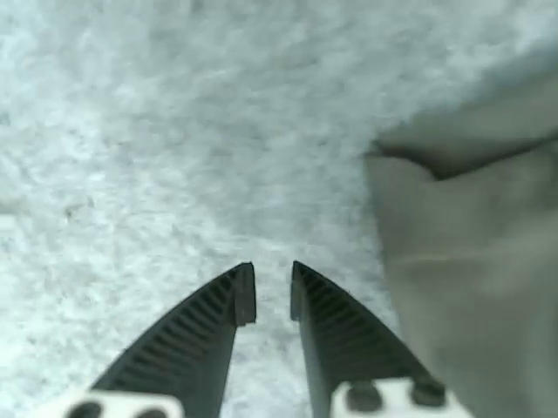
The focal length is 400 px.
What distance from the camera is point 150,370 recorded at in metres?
0.09

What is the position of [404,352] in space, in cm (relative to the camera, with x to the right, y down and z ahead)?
(3.0, 3.3, 9.1)

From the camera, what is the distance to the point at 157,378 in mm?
84

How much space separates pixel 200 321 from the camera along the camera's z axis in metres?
0.10

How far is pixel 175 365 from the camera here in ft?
0.29

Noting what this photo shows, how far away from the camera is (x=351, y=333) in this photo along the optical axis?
0.319ft

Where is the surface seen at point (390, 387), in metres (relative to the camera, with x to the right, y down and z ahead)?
(0.023, 0.036, 0.079)

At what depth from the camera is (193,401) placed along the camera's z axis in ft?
0.26

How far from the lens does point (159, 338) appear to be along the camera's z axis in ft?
0.31

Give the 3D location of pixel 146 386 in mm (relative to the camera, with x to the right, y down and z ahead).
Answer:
(-26, 37, 81)

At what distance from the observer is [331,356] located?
0.09 meters

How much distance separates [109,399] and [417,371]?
0.06m

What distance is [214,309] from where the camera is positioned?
108 millimetres
